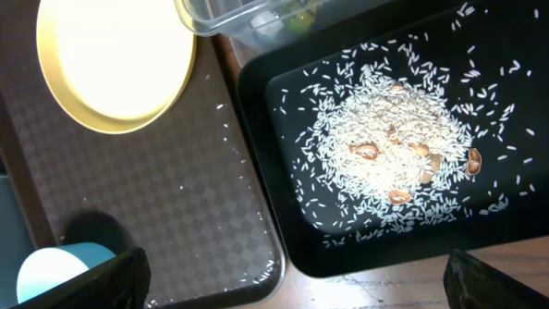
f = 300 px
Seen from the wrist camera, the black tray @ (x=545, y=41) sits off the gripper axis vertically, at 6.3 centimeters up.
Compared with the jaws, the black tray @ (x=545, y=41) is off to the right.
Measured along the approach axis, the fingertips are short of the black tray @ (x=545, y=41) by 16.6 centimeters.
